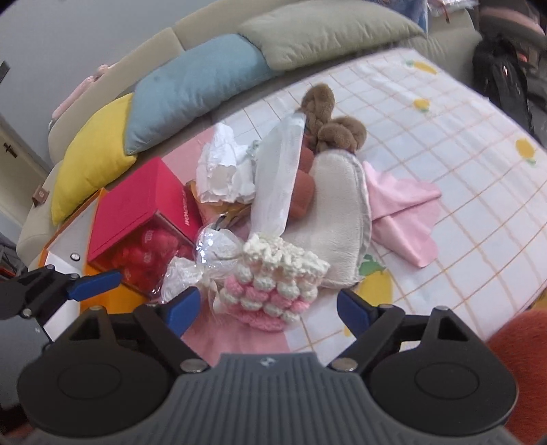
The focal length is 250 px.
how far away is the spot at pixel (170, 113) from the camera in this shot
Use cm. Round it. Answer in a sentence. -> The z-distance from the camera to the spot at pixel (170, 113) is 53 cm.
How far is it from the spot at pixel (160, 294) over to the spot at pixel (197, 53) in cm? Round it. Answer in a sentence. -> Between the spot at pixel (160, 294) and the spot at pixel (197, 53), the distance is 66 cm.
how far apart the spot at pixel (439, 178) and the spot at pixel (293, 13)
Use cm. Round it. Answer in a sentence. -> The straight-line distance between the spot at pixel (439, 178) and the spot at pixel (293, 13) is 63 cm.
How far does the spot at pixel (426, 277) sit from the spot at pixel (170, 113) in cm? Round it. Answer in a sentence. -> A straight line from the spot at pixel (170, 113) to the spot at pixel (426, 277) would be 59 cm long.
